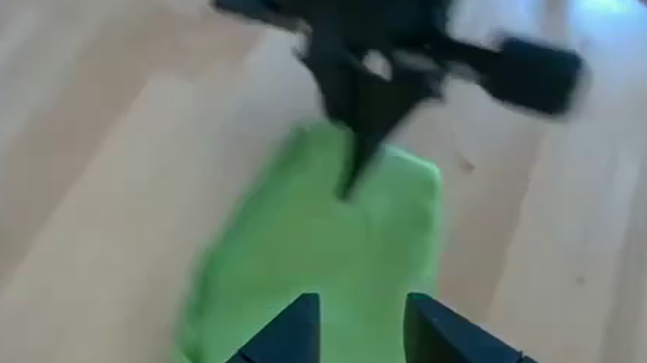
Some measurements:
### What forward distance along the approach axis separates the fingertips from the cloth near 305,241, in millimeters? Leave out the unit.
203

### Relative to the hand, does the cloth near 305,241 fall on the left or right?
left

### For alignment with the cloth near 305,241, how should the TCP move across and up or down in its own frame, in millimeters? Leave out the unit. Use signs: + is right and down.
(-19, 56)

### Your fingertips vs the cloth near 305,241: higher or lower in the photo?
lower

